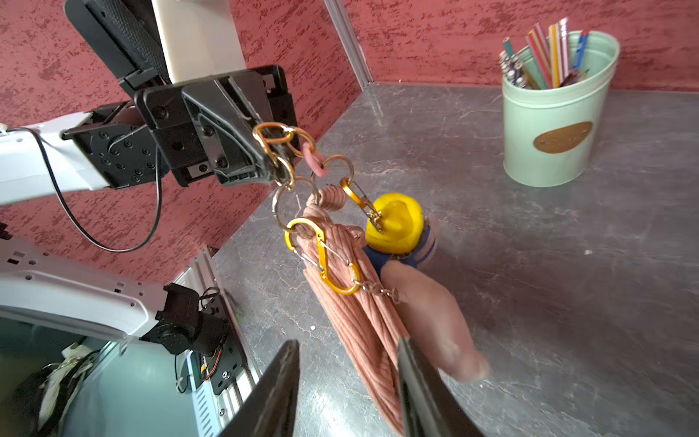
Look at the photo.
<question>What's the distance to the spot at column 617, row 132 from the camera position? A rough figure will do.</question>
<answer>36cm</answer>
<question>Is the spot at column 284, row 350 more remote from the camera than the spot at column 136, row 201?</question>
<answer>no</answer>
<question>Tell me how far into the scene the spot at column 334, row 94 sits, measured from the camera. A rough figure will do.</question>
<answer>81cm</answer>
